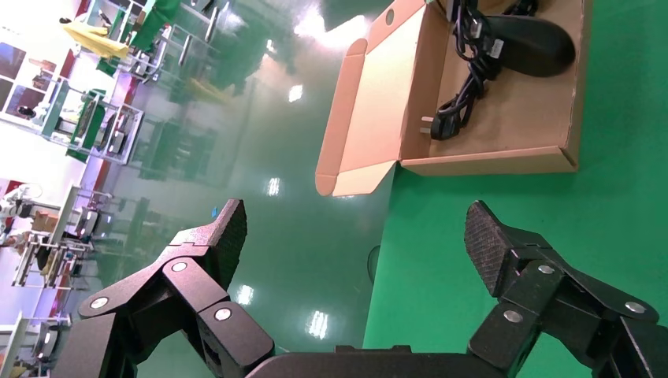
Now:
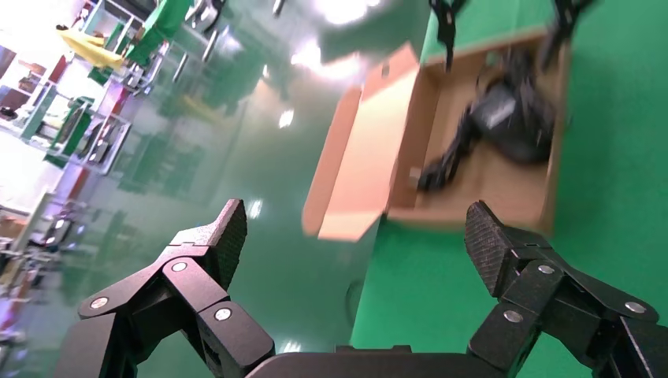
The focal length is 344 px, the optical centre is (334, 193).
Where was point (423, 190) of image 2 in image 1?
[436, 139]
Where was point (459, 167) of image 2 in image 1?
[474, 109]
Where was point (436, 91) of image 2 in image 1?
[445, 31]
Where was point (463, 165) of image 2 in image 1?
[478, 107]
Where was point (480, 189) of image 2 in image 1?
[499, 127]
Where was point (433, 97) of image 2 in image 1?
[443, 37]
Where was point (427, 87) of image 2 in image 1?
[435, 25]
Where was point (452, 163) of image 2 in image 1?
[466, 106]
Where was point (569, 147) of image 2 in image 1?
[596, 70]
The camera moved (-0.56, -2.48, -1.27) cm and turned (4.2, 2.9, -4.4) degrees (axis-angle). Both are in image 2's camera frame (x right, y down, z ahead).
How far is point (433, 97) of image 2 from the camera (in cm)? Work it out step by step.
In image 1: (443, 37)
Lens distortion: small
With the camera's turn undone = (443, 37) rotated by (-4.2, -2.9, 4.4) degrees = (431, 76)
Disparity in y = 76 − 97 = -21 px
Pixels from centre = 76 − 193 = -117 px
Depth = (focal length × move down − pixels from centre × move ahead) ÷ disparity = (344 × (-2.48) − (-117) × (-1.27)) ÷ (-21) = (-853.12 − 148.59) ÷ (-21) = -1001.71 ÷ (-21) = 47.7 cm
